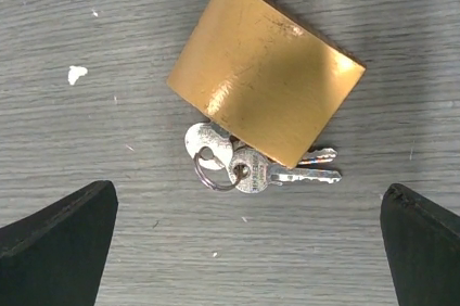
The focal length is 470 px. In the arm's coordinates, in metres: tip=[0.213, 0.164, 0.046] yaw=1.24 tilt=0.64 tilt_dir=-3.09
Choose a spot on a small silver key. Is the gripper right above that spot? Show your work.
Small silver key: pixel (264, 173)
Spot straight below the gripper: (269, 158)
Offset right in the picture ≈ -0.002 m
Offset up in the picture ≈ -0.007 m
Picture right, in the arm's axes = (cos(yaw), sin(yaw)) = (cos(1.24), sin(1.24)) = (0.325, 0.946)
Picture up, in the arm's axes = (-sin(yaw), cos(yaw)) = (-0.946, 0.325)
Move = offset right × picture right + offset up × picture up = -0.002 × (0.325, 0.946) + (-0.007) × (-0.946, 0.325) = (0.006, -0.004) m
New position = tip + move = (0.213, 0.164) + (0.006, -0.004) = (0.219, 0.160) m
Length of the move = √(0.006² + (-0.004)²) = 0.007 m
Lined up (within 0.02 m)? 0.007 < 0.02, so yes
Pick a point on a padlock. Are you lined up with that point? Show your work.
Padlock: pixel (260, 73)
Spot straight below the gripper: (269, 158)
Offset right in the picture ≈ 0.001 m
Offset up in the picture ≈ 0.035 m
Picture right, in the arm's axes = (cos(yaw), sin(yaw)) = (cos(1.24), sin(1.24)) = (0.325, 0.946)
Picture up, in the arm's axes = (-sin(yaw), cos(yaw)) = (-0.946, 0.325)
Move = offset right × picture right + offset up × picture up = 0.001 × (0.325, 0.946) + 0.035 × (-0.946, 0.325) = (-0.033, 0.012) m
New position = tip + move = (0.213, 0.164) + (-0.033, 0.012) = (0.180, 0.176) m
Length of the move = √((-0.033)² + 0.012²) = 0.035 m
Lined up (within 0.02 m)? 0.035 ≥ 0.02, so no
